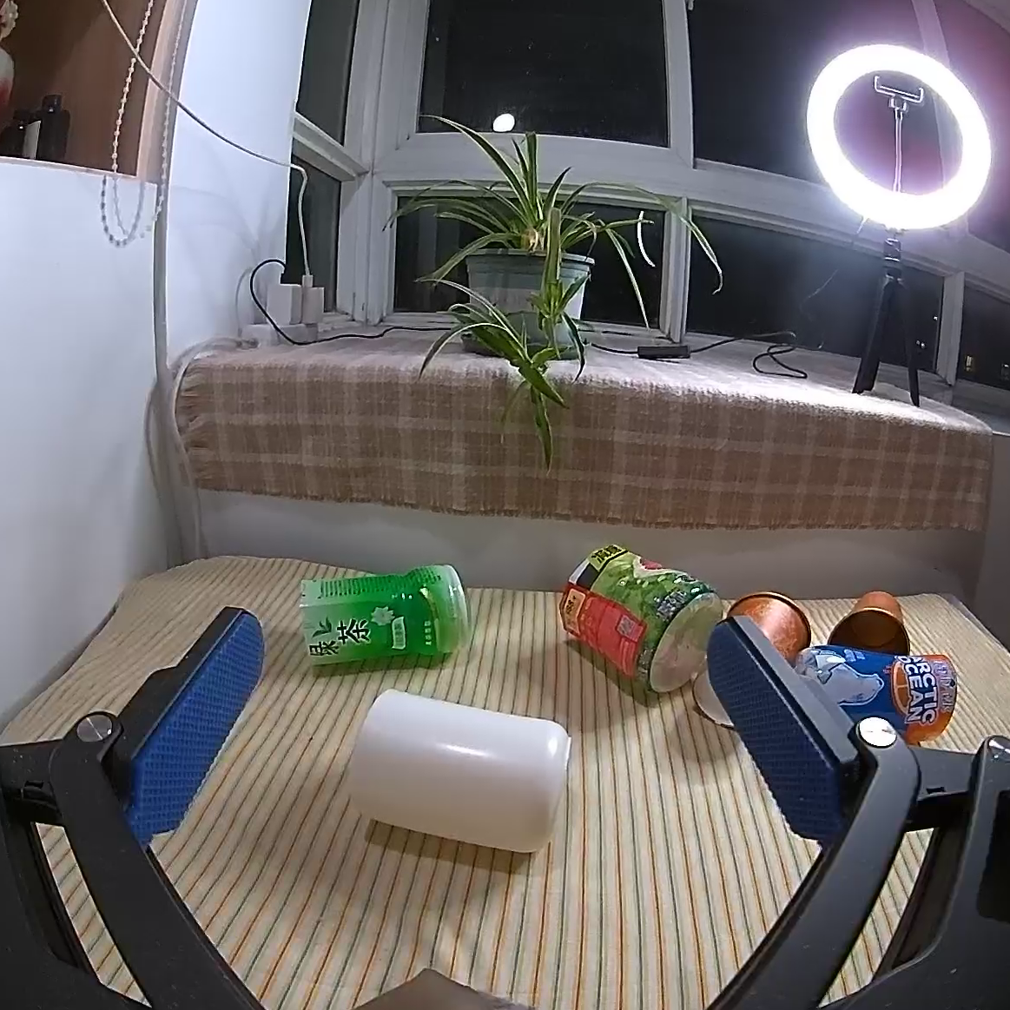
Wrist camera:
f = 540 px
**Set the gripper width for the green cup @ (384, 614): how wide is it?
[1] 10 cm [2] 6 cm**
2

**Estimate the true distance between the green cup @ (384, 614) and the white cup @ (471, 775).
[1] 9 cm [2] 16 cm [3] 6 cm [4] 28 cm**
2

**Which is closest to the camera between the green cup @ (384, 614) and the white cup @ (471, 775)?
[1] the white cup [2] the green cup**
1

